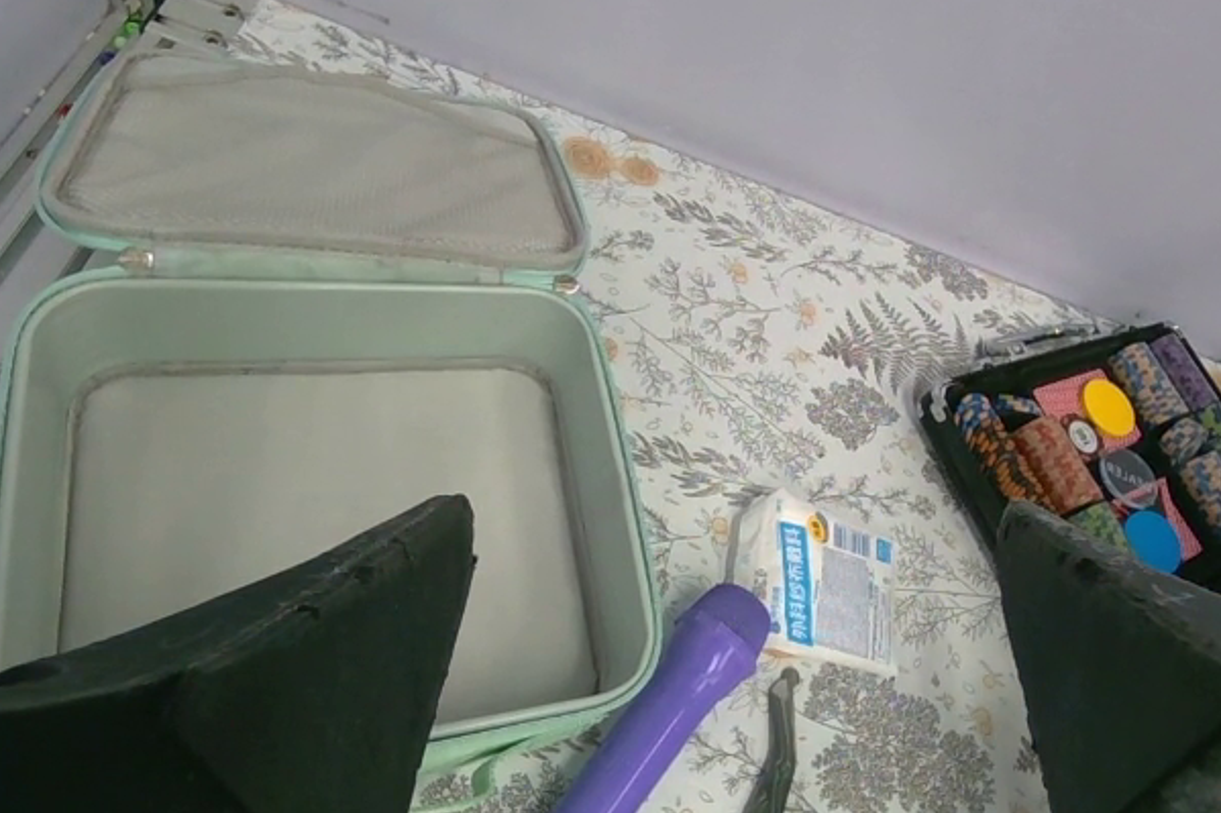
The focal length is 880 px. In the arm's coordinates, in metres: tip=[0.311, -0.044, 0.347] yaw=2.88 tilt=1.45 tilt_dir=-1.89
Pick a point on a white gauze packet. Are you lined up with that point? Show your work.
White gauze packet: at (810, 561)
Spot straight below the gripper: (469, 776)
Error right in the image: about 0.181 m
Error up in the image: about 0.135 m
Image right, in the arm's axes = (cos(yaw), sin(yaw)) = (cos(2.88), sin(2.88)) = (-0.966, 0.259)
Image up, in the arm's axes = (-sin(yaw), cos(yaw)) = (-0.259, -0.966)
Move = error right * image right + error up * image up = 0.181 * (-0.966, 0.259) + 0.135 * (-0.259, -0.966) = (-0.210, -0.084) m
Target = tip + move = (0.311, -0.044) + (-0.210, -0.084) = (0.101, -0.128) m
Length of the move = sqrt((-0.210)^2 + (-0.084)^2) = 0.226 m
Lined up (within 0.02 m)? 0.226 >= 0.02, so no
